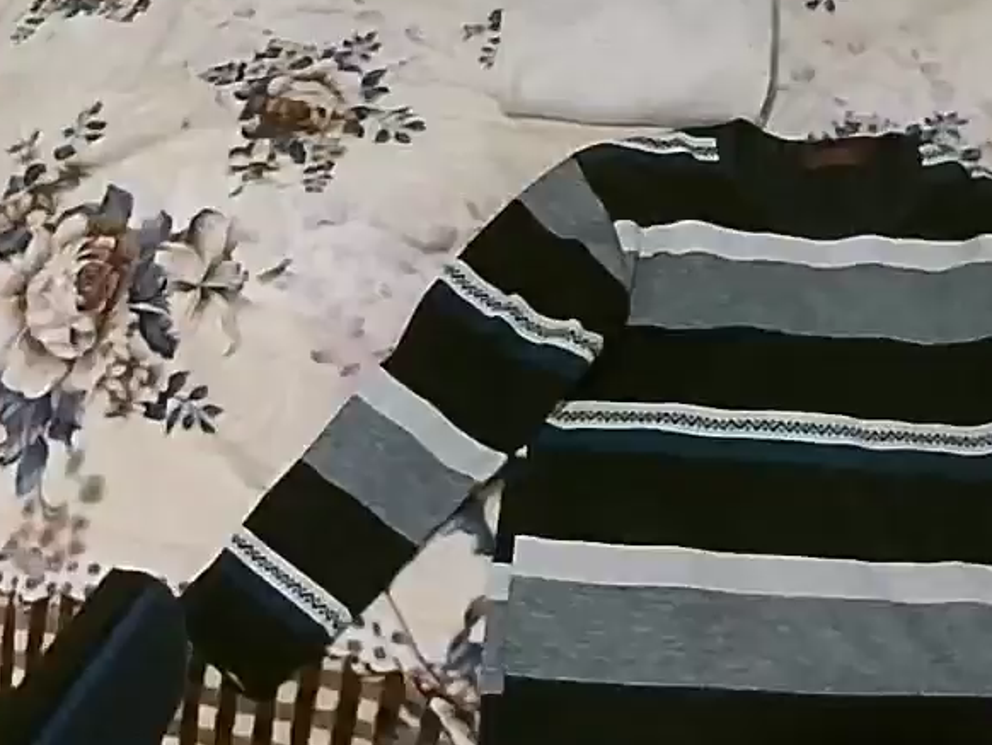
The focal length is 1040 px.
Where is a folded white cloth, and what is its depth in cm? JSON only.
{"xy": [640, 38], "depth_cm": 90.2}
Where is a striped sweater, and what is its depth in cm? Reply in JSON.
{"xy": [776, 481], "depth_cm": 72.2}
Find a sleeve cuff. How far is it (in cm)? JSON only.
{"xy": [282, 609], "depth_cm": 65.8}
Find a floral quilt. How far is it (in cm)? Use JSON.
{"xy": [60, 311], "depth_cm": 81.0}
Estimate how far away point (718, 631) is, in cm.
66.0
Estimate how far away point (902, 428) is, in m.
0.738
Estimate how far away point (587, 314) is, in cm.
78.8
